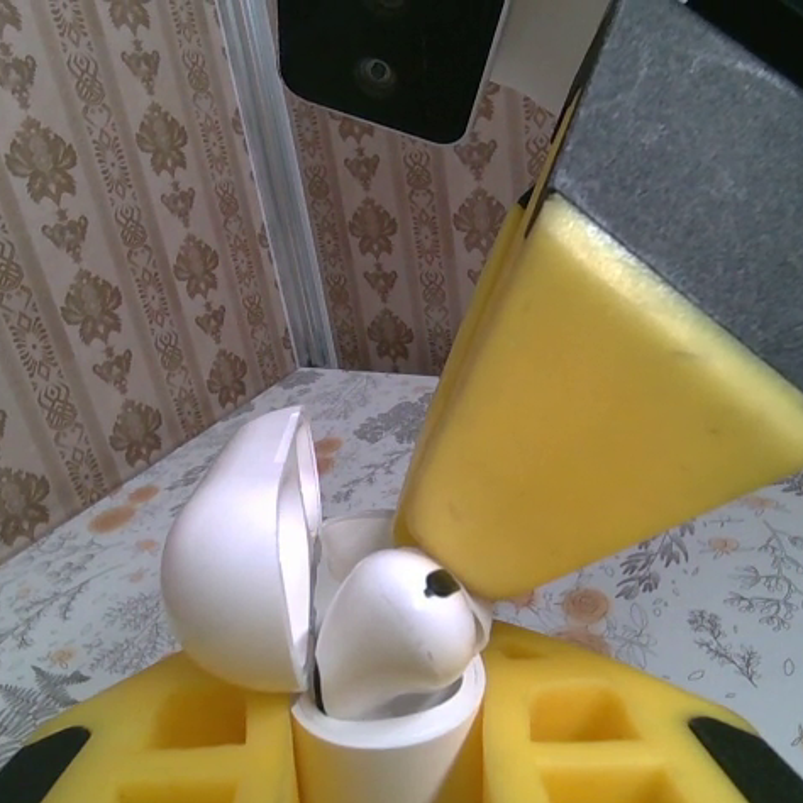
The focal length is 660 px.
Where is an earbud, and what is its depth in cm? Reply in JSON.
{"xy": [402, 631], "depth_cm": 6.5}
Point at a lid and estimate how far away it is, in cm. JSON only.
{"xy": [238, 585], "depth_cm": 6.6}
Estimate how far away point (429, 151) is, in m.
0.713
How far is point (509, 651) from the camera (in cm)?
8.3
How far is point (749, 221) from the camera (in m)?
0.058
